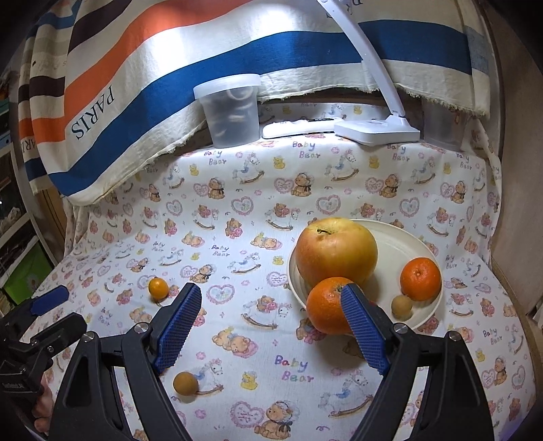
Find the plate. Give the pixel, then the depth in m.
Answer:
(400, 244), 0.260 m

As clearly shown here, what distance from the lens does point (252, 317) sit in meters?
0.213

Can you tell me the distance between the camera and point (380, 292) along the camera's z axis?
0.690 feet

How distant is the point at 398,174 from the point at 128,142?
41.3 cm

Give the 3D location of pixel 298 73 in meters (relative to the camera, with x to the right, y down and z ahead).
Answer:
(0.040, -0.234, 0.247)

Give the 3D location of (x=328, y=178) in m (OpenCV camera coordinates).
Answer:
(0.080, -0.070, 0.278)

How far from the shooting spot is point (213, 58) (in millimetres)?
260

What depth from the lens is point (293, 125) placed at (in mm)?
297

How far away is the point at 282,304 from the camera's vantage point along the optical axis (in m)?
0.225

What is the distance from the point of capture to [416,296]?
17.5cm

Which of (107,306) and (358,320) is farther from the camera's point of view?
(107,306)

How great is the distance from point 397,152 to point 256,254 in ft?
0.830

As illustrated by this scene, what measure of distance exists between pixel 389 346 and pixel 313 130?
306mm

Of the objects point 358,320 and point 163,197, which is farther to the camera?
point 163,197

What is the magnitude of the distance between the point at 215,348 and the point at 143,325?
0.139 meters

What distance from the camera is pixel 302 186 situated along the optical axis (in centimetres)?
29.2

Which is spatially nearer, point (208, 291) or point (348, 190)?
point (208, 291)

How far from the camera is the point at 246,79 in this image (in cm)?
22.9
